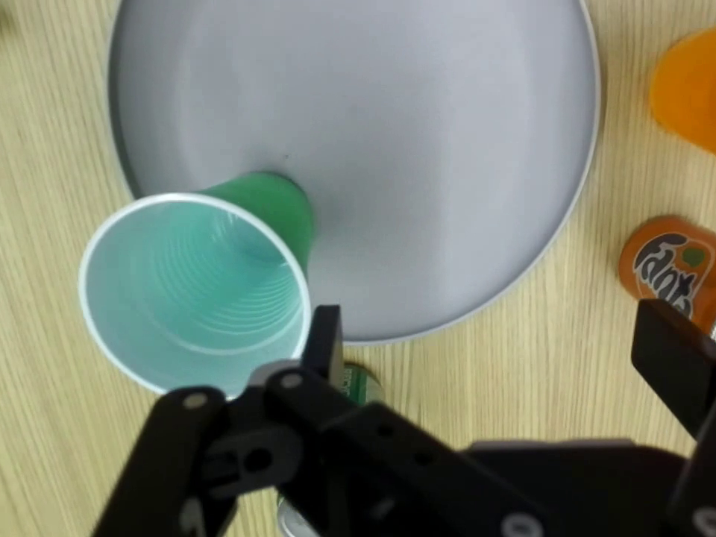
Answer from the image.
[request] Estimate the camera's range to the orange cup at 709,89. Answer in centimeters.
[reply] 22.6 centimeters
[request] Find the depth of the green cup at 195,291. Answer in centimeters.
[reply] 27.6 centimeters
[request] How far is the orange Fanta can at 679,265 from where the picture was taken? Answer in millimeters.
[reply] 268 millimeters
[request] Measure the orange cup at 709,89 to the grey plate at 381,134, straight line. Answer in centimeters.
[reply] 16.1 centimeters
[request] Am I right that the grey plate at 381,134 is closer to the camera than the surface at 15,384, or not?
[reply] yes
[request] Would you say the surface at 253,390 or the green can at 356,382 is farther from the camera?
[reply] the green can at 356,382
